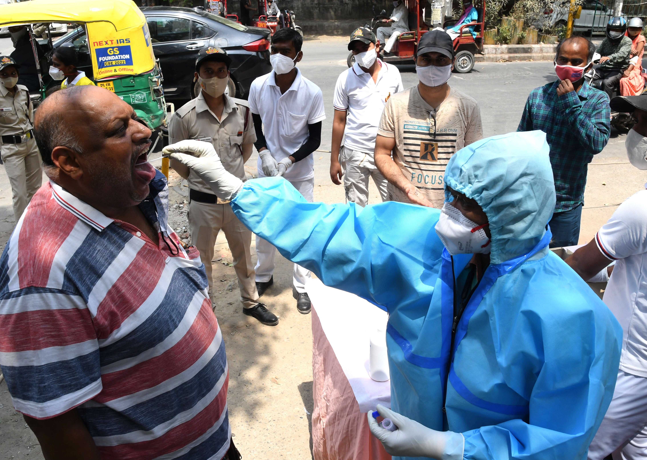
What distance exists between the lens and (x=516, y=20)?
615 inches

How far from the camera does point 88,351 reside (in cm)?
129

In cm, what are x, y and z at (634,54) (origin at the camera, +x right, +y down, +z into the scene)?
(486, -274, 830)

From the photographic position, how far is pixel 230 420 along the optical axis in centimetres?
310

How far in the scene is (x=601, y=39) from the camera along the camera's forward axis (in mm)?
18148

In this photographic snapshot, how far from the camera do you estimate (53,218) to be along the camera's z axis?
4.38 feet

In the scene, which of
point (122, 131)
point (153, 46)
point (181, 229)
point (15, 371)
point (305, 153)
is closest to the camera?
point (15, 371)

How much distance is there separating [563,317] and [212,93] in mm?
2873

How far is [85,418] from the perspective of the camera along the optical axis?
139 centimetres

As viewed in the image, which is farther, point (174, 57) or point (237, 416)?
point (174, 57)

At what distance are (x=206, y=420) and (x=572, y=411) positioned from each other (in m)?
1.04

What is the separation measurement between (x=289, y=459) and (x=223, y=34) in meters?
7.73

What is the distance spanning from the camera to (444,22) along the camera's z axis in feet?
46.7

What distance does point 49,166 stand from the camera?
4.66 ft

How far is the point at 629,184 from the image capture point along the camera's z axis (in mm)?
6379

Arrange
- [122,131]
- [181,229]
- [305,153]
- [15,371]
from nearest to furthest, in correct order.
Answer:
[15,371], [122,131], [305,153], [181,229]

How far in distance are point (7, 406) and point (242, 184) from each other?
260cm

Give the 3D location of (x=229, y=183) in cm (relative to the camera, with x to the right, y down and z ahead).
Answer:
(-30, -15, 169)

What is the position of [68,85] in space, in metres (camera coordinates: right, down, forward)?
(-2.90, -1.65, 5.84)

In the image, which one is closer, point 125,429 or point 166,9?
point 125,429

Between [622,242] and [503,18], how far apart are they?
15933 mm

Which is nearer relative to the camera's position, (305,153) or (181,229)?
(305,153)

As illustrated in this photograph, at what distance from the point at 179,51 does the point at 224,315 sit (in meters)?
6.05
